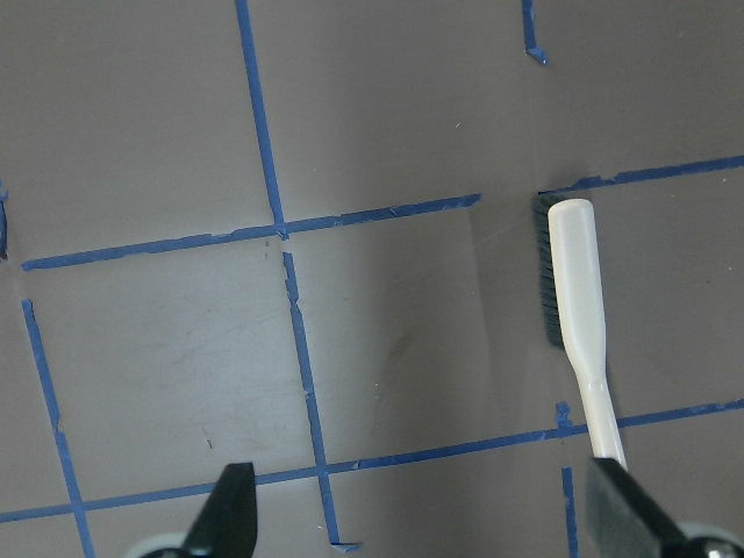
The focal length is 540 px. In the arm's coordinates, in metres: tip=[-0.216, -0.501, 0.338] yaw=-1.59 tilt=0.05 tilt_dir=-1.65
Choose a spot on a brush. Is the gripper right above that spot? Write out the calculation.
Brush: at (566, 233)
Going straight down, the gripper lands at: (373, 300)
Gap right in the image ≈ 0.162 m
Gap up in the image ≈ 0.059 m
Image right, in the arm's axes = (cos(yaw), sin(yaw)) = (cos(-1.59), sin(-1.59)) = (-0.019, -1.000)
Image up, in the arm's axes = (-sin(yaw), cos(yaw)) = (1.000, -0.019)
Move = gap right * image right + gap up * image up = 0.162 * (-0.019, -1.000) + 0.059 * (1.000, -0.019) = (0.056, -0.163) m
New position = tip + move = (-0.216, -0.501) + (0.056, -0.163) = (-0.160, -0.664) m
Length of the move = sqrt(0.056^2 + (-0.163)^2) = 0.172 m
Lined up (within 0.02 m)? 0.172 >= 0.02, so no
